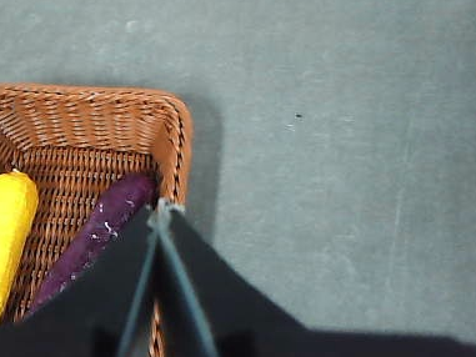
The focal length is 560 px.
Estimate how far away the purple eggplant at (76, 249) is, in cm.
40.5
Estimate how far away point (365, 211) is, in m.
0.46
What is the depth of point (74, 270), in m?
0.41
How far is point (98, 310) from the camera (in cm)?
8.3
